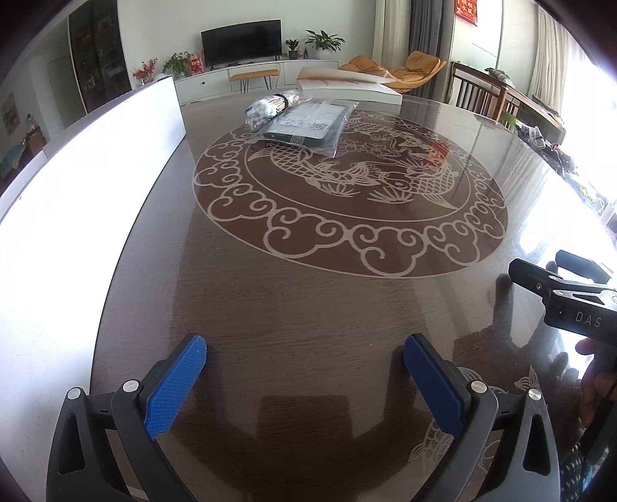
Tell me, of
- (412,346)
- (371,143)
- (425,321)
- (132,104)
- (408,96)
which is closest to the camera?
(412,346)

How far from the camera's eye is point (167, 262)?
0.481 ft

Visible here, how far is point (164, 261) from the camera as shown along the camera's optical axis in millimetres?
147

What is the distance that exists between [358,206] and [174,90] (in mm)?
299

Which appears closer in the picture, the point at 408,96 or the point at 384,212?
the point at 384,212

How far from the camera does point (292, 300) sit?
0.427 ft

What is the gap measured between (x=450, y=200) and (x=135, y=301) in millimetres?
268

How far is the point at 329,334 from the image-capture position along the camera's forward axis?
0.388 feet

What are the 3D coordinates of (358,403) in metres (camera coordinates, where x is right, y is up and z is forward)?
(0.026, -0.064, 0.097)

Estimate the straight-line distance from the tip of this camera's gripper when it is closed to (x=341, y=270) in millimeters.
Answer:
42

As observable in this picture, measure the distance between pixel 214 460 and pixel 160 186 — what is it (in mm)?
239

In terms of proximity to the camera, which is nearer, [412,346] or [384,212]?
[412,346]

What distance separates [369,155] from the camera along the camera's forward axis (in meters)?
0.224

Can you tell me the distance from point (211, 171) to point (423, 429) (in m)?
0.263

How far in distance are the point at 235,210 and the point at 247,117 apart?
165 millimetres

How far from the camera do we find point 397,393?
0.099 meters

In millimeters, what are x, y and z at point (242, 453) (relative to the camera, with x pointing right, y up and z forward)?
(-28, -85, 83)

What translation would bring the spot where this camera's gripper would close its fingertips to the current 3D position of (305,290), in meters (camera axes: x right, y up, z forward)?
(0.002, 0.023, 0.003)

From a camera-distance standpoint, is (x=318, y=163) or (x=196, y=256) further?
(x=318, y=163)

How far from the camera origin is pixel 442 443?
0.079 metres

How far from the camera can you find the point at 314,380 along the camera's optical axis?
105 millimetres

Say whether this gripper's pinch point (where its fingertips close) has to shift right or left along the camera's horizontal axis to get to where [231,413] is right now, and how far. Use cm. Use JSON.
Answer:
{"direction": "left", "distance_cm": 3.4}

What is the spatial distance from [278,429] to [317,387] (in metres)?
0.028

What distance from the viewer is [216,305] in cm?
12.8

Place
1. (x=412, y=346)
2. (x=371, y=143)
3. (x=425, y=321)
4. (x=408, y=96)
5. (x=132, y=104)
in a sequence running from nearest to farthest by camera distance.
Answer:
(x=412, y=346) → (x=425, y=321) → (x=132, y=104) → (x=371, y=143) → (x=408, y=96)

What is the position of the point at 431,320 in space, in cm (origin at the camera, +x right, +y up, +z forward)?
(7.4, -3.0, 12.0)

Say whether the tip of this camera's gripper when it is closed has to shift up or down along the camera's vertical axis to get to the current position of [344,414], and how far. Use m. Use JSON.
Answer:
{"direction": "down", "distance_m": 0.033}
